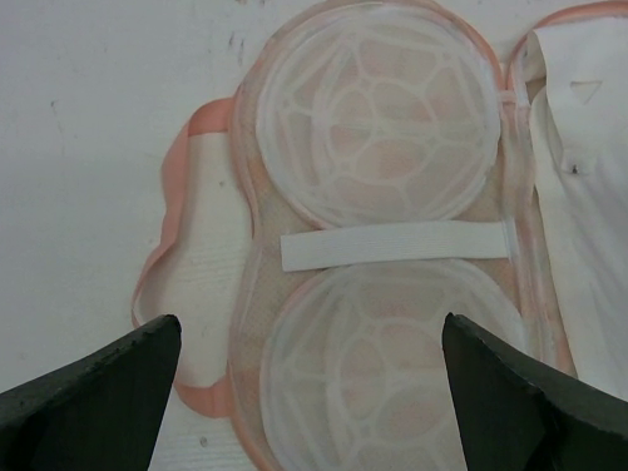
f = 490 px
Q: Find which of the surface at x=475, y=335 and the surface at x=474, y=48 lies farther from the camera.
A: My answer is the surface at x=474, y=48.
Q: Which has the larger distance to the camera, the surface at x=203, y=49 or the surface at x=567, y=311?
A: Farther: the surface at x=203, y=49
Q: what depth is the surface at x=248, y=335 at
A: I'd say 29.2 centimetres.
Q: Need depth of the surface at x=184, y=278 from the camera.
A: The surface at x=184, y=278 sits about 30.1 centimetres away.
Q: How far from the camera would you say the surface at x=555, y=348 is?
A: Close to 27.1 centimetres.
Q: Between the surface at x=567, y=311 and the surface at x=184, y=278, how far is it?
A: Looks like 22.8 centimetres.
